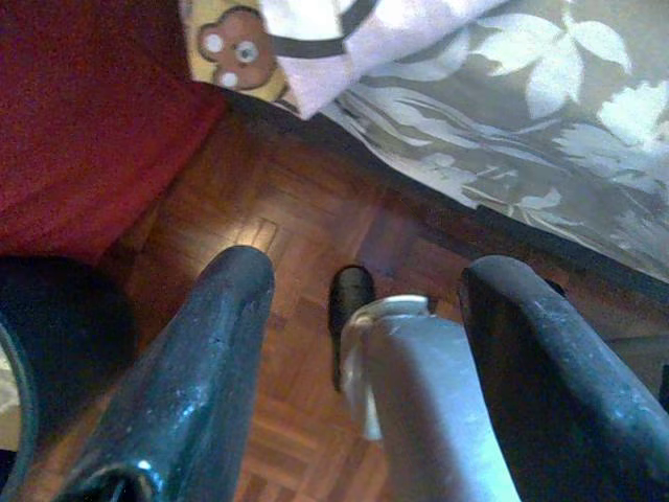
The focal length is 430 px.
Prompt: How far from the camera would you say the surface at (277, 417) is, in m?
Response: The camera is 0.658 m from the surface at (277, 417).

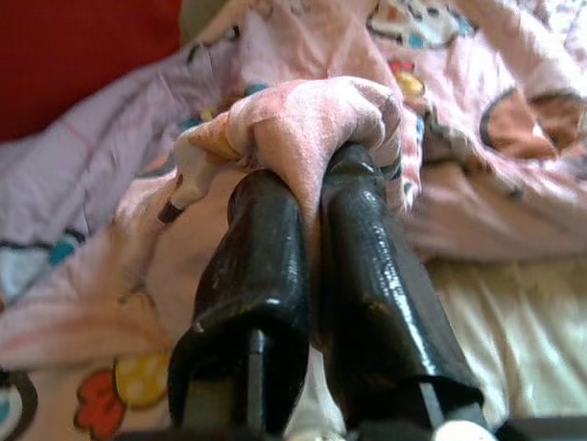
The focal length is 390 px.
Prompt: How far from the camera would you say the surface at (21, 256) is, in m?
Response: The camera is 0.368 m from the surface at (21, 256).

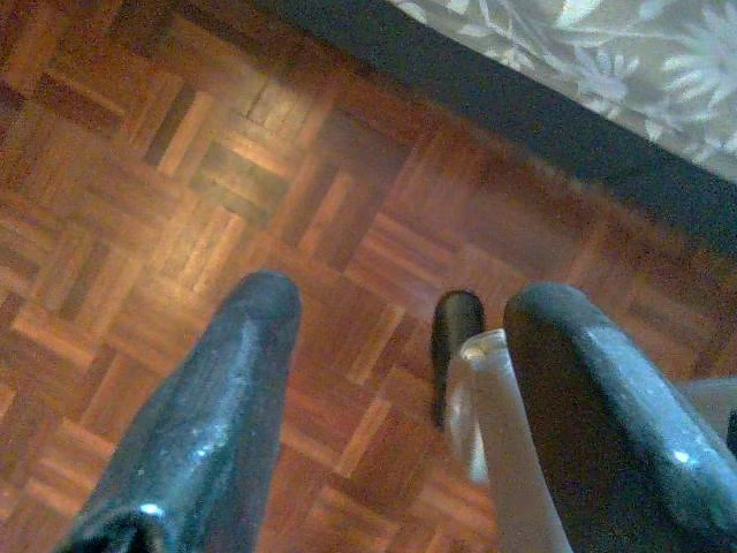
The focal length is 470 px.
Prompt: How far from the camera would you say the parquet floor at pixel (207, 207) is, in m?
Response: The camera is 0.657 m from the parquet floor at pixel (207, 207).

